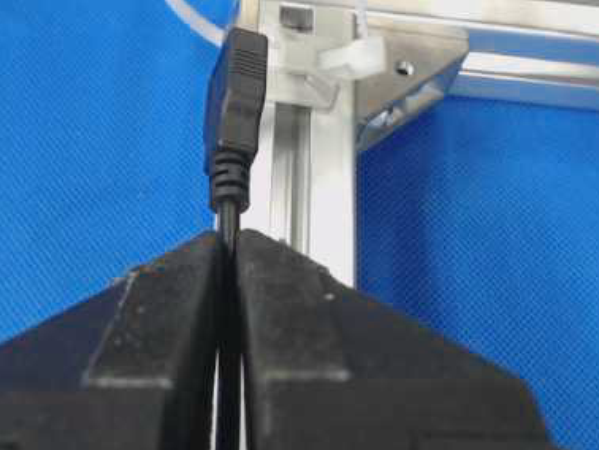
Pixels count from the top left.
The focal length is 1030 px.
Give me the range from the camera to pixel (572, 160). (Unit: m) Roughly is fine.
0.27 m.
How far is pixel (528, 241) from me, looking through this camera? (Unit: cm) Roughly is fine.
26 cm.
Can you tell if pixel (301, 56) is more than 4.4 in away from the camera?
Yes.
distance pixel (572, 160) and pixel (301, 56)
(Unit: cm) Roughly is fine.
8 cm.
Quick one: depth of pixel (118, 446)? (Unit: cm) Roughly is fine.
9 cm.
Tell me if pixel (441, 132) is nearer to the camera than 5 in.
No.
